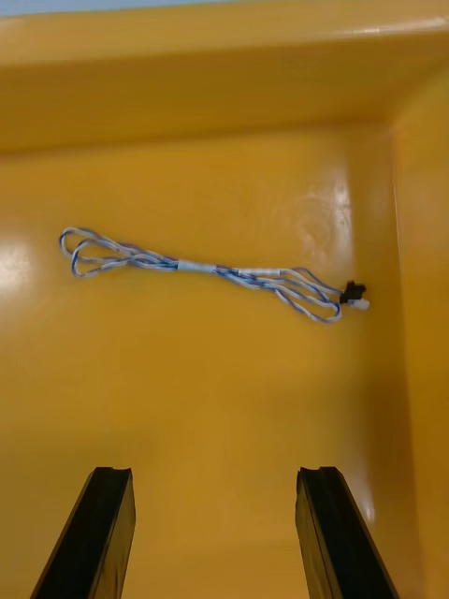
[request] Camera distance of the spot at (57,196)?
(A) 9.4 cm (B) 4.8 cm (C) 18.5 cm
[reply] C
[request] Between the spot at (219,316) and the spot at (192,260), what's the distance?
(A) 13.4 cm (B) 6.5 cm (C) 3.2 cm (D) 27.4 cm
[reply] C
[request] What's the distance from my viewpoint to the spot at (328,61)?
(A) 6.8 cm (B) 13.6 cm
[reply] B
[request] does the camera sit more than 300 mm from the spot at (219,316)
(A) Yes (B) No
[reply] B
